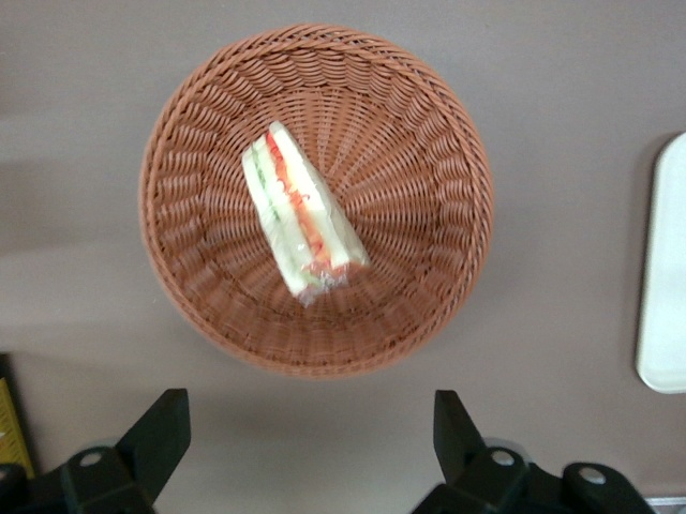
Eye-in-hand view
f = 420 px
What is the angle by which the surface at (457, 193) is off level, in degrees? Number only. 66
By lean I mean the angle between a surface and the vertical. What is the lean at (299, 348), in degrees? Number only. 33
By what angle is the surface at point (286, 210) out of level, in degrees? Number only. 43
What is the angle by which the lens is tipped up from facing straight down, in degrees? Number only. 15
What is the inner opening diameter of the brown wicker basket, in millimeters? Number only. 273
